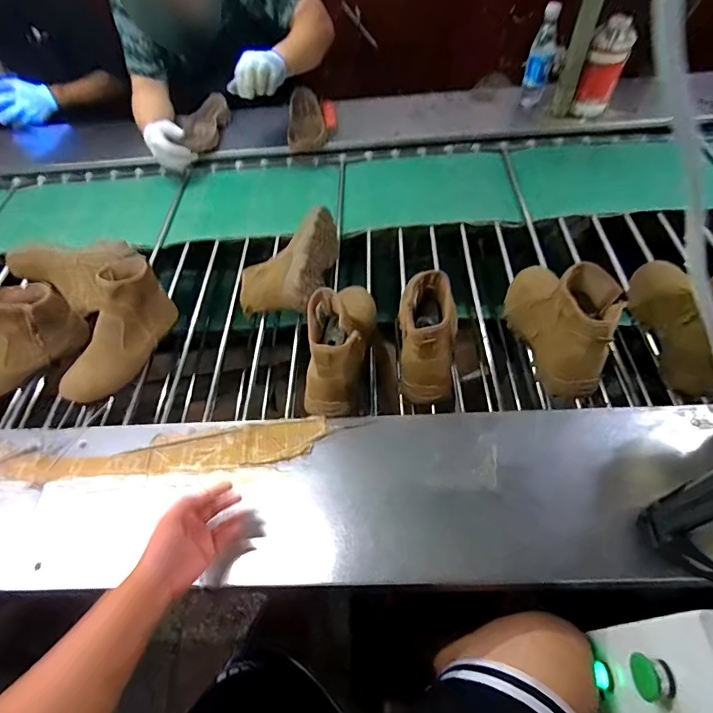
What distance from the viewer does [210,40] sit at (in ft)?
3.930

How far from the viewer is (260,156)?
3.862 ft

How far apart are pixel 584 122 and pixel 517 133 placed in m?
0.157

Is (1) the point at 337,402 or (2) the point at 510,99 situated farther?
(2) the point at 510,99

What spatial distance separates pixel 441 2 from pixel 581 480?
2364 millimetres

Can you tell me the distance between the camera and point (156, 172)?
3.843 ft

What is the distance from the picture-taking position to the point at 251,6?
1144 mm

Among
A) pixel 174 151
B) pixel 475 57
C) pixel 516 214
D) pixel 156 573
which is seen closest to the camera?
pixel 156 573

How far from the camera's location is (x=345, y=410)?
65.4 cm

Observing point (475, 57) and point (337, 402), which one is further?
point (475, 57)

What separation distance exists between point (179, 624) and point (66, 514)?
2.310 feet

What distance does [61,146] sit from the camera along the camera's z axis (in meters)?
1.381

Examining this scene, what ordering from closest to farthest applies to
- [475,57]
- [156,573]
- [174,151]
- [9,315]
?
1. [156,573]
2. [9,315]
3. [174,151]
4. [475,57]

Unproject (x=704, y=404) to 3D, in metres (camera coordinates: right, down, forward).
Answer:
(0.516, 0.074, 0.635)

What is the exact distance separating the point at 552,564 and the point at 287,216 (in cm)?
89.1

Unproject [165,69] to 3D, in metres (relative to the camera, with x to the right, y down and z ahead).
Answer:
(-0.520, -0.776, 1.212)

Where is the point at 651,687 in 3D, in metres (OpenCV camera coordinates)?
(0.276, 0.311, 0.382)

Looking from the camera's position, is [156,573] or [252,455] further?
[252,455]

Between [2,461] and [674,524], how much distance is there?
3.023ft

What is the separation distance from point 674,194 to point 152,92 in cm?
135.2

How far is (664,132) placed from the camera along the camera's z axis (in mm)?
1139

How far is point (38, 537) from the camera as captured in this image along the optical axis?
58.4 cm

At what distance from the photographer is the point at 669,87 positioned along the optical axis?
1176 mm
